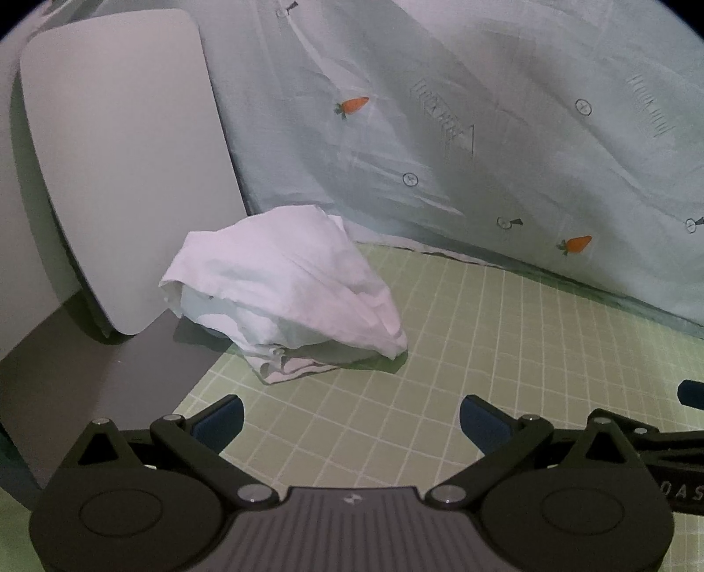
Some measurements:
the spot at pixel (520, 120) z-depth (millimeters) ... 403
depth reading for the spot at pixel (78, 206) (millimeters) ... 372
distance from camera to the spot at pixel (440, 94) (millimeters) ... 440
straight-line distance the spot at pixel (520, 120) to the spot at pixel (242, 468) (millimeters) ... 624
